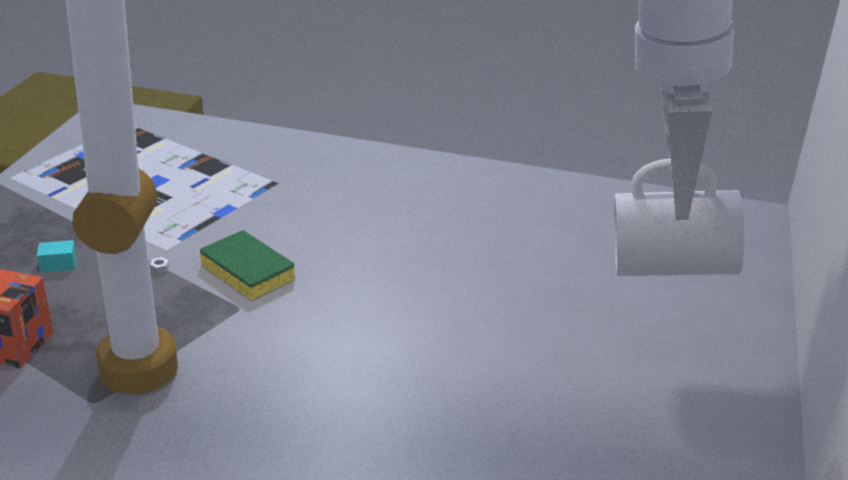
Question: Order pixel (131, 155) and the block at (56, 256) by distance to the camera: which is closest?
Answer: Pretty sure it's pixel (131, 155).

Question: Work out how far pixel (65, 226) is from the camera's viewpoint.
Answer: Looks like 1.33 m.

Question: Of the two, the sponge at (247, 264) and pixel (230, 174), which one is farther back?
Answer: Pixel (230, 174) is deeper.

Question: what's the real distance pixel (131, 155) to the sponge at (247, 264)
Answer: 0.30 m or so.

Question: Is pixel (281, 258) further back in the scene than pixel (167, 349)? Return a boolean.
Answer: true

Question: Tell me the distance from the viewpoint to the nut at (159, 265).
Answer: I'd estimate 1.25 m.

Question: If I'm looking through this camera, how far away is pixel (514, 7)?
Answer: 4.75 m from the camera.

